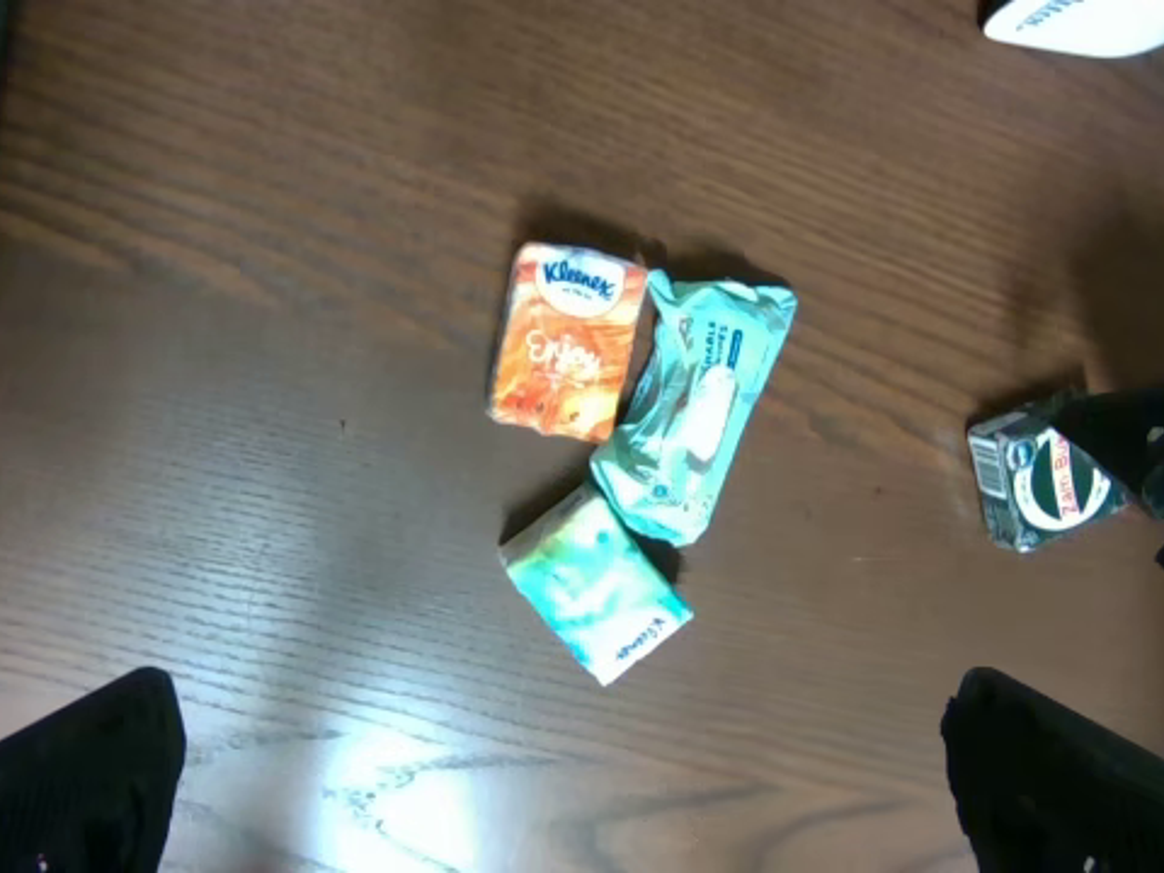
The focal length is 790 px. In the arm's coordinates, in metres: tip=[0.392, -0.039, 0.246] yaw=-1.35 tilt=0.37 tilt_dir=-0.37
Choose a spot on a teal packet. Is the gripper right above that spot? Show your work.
Teal packet: at (660, 461)
Where the gripper would land: (431, 427)
Gap right in the image ~ 0.092 m
Gap up in the image ~ -0.011 m
Image right, in the arm's axes = (cos(yaw), sin(yaw)) = (cos(-1.35), sin(-1.35)) = (0.219, -0.976)
Image up, in the arm's axes = (-sin(yaw), cos(yaw)) = (0.976, 0.219)
Move = gap right * image right + gap up * image up = 0.092 * (0.219, -0.976) + (-0.011) * (0.976, 0.219) = (0.009, -0.092) m
Target = tip + move = (0.392, -0.039) + (0.009, -0.092) = (0.401, -0.131) m
Length of the move = sqrt(0.009**2 + (-0.092)**2) = 0.092 m
Lined up (within 0.02 m)? 0.092 >= 0.02, so no
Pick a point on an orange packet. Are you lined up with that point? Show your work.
Orange packet: at (580, 289)
Where the gripper would land: (431, 427)
Gap right in the image ~ 0.056 m
Gap up in the image ~ 0.059 m
Image right, in the arm's axes = (cos(yaw), sin(yaw)) = (cos(-1.35), sin(-1.35)) = (0.219, -0.976)
Image up, in the arm's axes = (-sin(yaw), cos(yaw)) = (0.976, 0.219)
Move = gap right * image right + gap up * image up = 0.056 * (0.219, -0.976) + 0.059 * (0.976, 0.219) = (0.070, -0.042) m
Target = tip + move = (0.392, -0.039) + (0.070, -0.042) = (0.462, -0.081) m
Length of the move = sqrt(0.070**2 + (-0.042)**2) = 0.082 m
Lined up (within 0.02 m)? 0.082 >= 0.02, so no
